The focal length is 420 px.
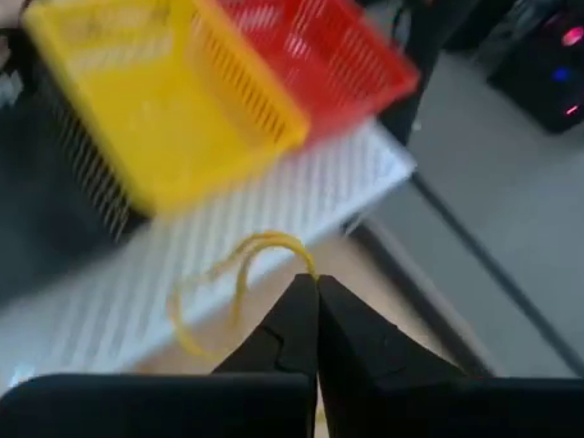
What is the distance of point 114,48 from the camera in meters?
0.286

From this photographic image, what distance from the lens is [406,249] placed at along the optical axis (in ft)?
4.995

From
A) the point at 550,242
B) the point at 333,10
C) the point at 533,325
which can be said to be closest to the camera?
the point at 333,10

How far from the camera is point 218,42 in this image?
0.286 m

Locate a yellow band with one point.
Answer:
[227, 275]

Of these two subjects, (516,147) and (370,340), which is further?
(516,147)

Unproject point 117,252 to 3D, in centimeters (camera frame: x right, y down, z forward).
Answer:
(-10.5, 2.0, 24.5)

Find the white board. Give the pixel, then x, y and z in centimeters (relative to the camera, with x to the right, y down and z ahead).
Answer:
(260, 199), at (-2.2, -1.4, 29.4)

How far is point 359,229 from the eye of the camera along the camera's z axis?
46.2 centimetres

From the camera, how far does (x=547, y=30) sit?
198.4 centimetres

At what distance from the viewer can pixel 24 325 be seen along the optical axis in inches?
8.36

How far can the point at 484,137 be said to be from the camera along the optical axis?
1.981m

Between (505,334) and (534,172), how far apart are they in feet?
2.910

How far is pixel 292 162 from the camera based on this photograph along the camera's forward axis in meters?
0.318

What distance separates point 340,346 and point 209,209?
8.45 inches

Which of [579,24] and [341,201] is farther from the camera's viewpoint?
[579,24]

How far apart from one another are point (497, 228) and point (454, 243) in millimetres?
252

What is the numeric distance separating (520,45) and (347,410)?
8.096 feet

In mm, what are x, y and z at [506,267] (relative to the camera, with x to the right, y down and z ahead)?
(833, 187, 1627)
